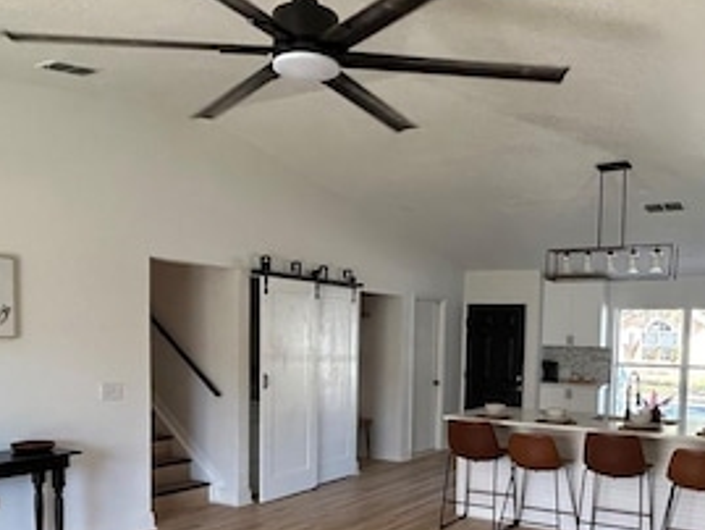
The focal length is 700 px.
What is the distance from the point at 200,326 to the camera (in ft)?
20.9

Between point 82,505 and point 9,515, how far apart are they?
481 millimetres

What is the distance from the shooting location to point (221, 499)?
242 inches

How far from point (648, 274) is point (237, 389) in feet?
11.5

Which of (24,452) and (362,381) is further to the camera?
(362,381)

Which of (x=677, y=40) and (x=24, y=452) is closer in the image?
(x=677, y=40)

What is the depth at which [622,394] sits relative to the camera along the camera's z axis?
8532 mm

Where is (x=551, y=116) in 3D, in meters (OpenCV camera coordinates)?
(1.24, -0.87, 4.34)

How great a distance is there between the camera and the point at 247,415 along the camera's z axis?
618 centimetres

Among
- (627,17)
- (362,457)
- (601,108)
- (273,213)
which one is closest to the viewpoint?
(627,17)

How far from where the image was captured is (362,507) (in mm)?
5848

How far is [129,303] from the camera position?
17.3ft

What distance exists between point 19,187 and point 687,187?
4.64m

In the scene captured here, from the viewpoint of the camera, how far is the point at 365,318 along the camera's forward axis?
8397 mm

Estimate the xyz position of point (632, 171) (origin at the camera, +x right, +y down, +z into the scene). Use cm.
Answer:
(213, -68, 521)

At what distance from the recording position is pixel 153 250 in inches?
215

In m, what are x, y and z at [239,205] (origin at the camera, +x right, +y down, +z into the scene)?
(-0.87, -0.42, 6.10)

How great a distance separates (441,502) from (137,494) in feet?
8.01

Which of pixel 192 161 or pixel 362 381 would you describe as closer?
pixel 192 161

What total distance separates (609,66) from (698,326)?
6032 millimetres

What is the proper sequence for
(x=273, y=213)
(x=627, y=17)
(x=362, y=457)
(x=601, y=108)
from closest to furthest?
1. (x=627, y=17)
2. (x=601, y=108)
3. (x=273, y=213)
4. (x=362, y=457)

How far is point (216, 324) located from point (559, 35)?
159 inches

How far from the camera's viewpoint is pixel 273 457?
6.22 meters
